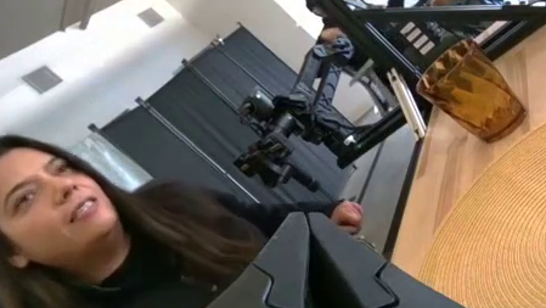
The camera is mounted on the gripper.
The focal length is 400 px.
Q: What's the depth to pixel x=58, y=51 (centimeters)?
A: 332.2 cm
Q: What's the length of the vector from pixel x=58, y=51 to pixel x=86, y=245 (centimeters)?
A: 328.9 cm
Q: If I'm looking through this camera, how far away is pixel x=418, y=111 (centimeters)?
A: 76.6 cm
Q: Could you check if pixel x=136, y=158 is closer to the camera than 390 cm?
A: yes
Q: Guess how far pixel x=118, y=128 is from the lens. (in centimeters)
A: 303.4 cm
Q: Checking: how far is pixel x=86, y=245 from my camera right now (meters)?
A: 0.570 m
